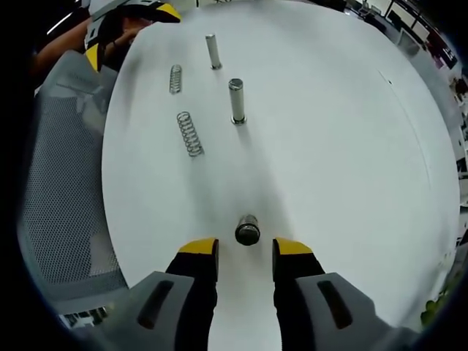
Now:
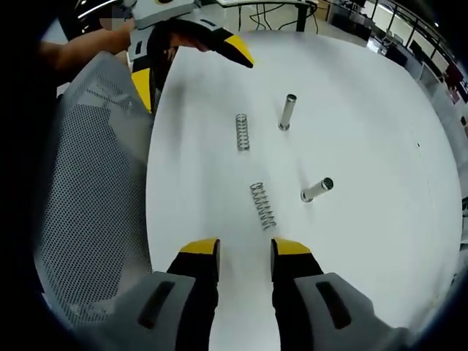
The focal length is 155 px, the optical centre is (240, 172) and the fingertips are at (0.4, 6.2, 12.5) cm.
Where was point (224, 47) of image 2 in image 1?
[158, 14]
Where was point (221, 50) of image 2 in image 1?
[158, 18]
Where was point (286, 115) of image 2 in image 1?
[213, 54]
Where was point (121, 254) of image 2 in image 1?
[87, 231]
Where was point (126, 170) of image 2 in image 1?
[89, 148]
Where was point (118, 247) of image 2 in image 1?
[84, 225]
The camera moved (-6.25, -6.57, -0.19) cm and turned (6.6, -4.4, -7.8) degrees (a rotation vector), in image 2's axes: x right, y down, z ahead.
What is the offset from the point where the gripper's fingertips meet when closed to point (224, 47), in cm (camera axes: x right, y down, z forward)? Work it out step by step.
Same point in image 1: (158, 14)
Lens distortion: too large to triangulate
Estimated depth: about 13.9 cm
Right of the camera: about -1.9 cm
Down from the camera: about -14.8 cm
Offset = (right, down, depth) - fingertips = (-1.9, -14.8, 13.9) - (0.4, 6.2, 12.5) = (-2.3, -21.0, 1.4) cm
Would closing now pinch that exact spot? no
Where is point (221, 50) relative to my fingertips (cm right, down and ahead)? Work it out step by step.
Same point in image 1: (158, 18)
Lens distortion: too large to triangulate
Estimated depth: about 14.3 cm
Right of the camera: about -2.3 cm
Down from the camera: about -14.7 cm
Offset = (right, down, depth) - fingertips = (-2.3, -14.7, 14.3) - (0.4, 6.2, 12.5) = (-2.7, -20.9, 1.8) cm
Would closing now pinch that exact spot? no
